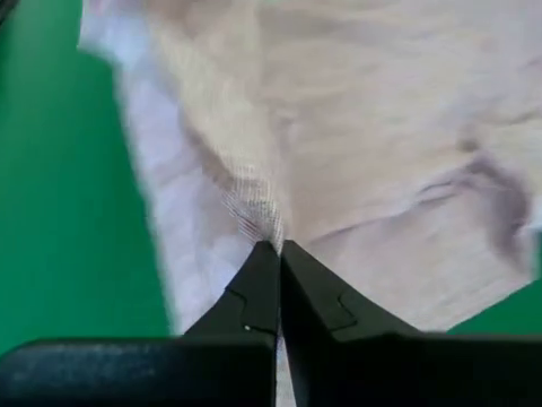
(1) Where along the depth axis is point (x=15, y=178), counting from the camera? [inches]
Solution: 10 in
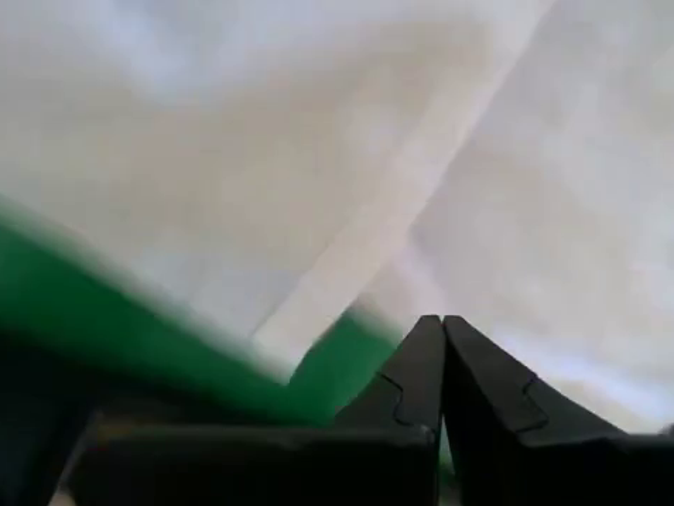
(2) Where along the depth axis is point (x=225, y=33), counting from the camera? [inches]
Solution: 7 in
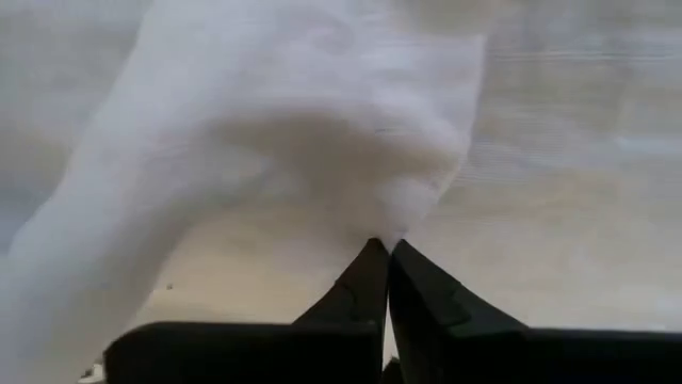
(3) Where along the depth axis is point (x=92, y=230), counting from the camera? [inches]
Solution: 5 in
